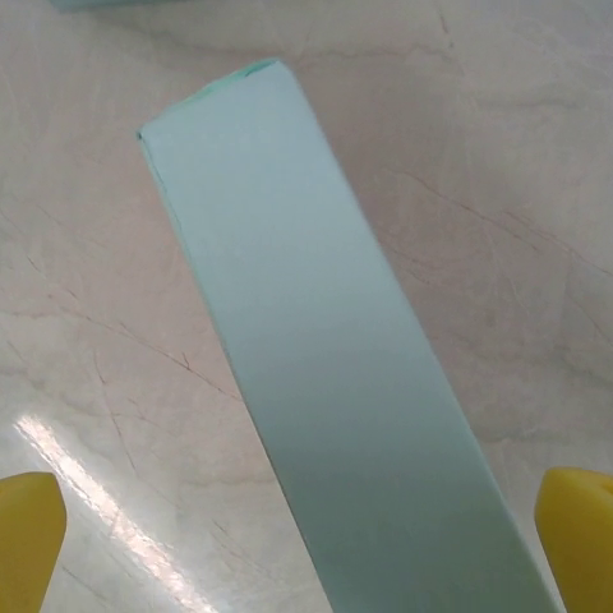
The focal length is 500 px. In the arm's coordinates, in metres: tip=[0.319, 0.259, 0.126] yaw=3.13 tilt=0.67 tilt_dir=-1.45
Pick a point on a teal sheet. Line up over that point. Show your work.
Teal sheet: pixel (405, 524)
Going straight down, the gripper lands at: (304, 487)
Offset right in the image ≈ 0.021 m
Offset up in the image ≈ -0.007 m
Image right, in the arm's axes = (cos(yaw), sin(yaw)) = (cos(3.13), sin(3.13)) = (-1.000, 0.012)
Image up, in the arm's axes = (-sin(yaw), cos(yaw)) = (-0.012, -1.000)
Move = offset right · image right + offset up · image up = 0.021 · (-1.000, 0.012) + (-0.007) · (-0.012, -1.000) = (-0.021, 0.007) m
New position = tip + move = (0.319, 0.259) + (-0.021, 0.007) = (0.298, 0.266) m
Distance to move = √((-0.021)² + 0.007²) = 0.022 m
Lined up before moving (within 0.02 m)? 0.022 ≥ 0.02, so no
